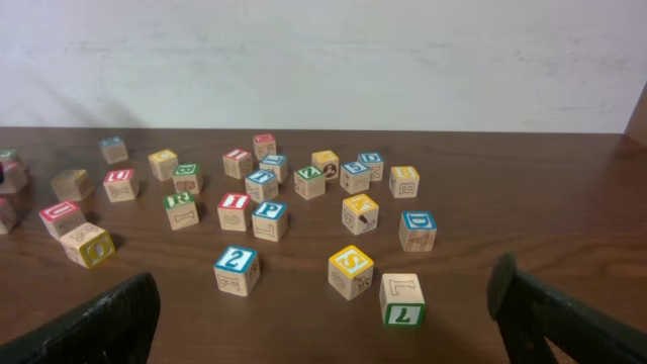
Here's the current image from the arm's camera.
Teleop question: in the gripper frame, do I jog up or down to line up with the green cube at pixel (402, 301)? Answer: down
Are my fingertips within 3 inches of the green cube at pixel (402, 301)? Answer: nope
